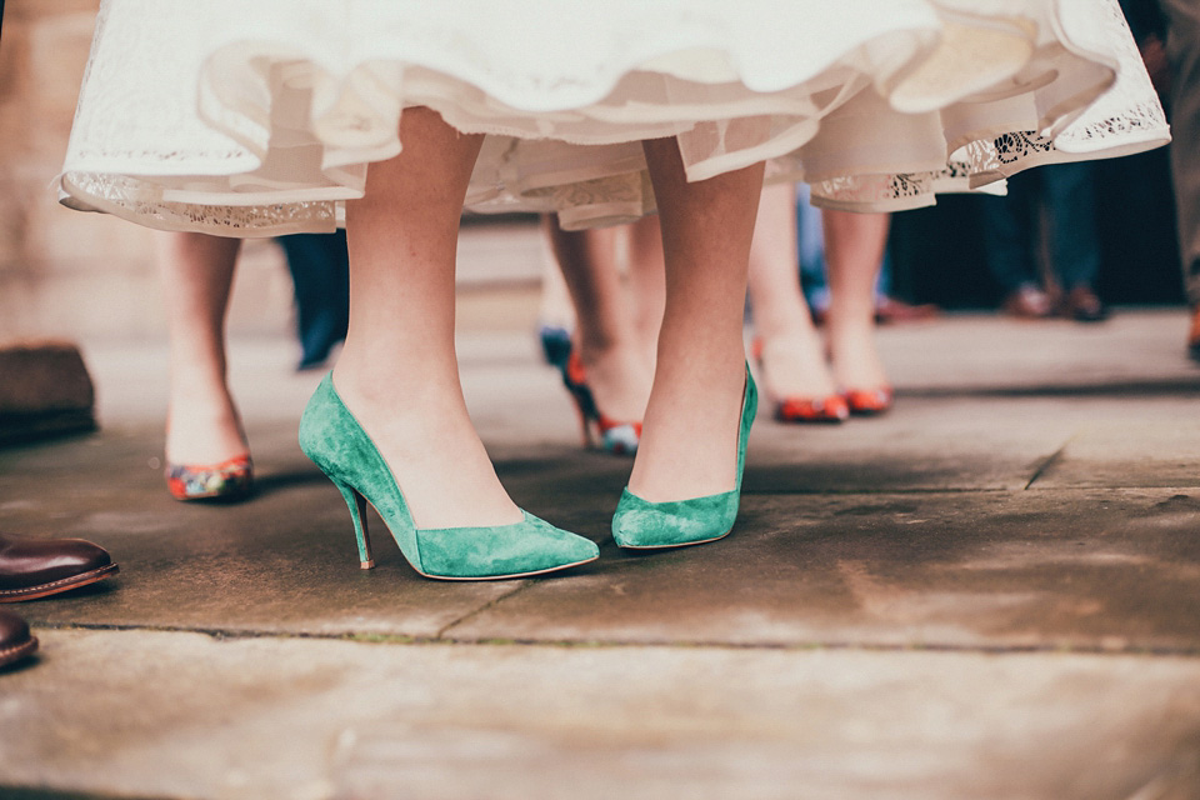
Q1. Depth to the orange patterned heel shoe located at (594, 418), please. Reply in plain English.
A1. Close to 1.67 m.

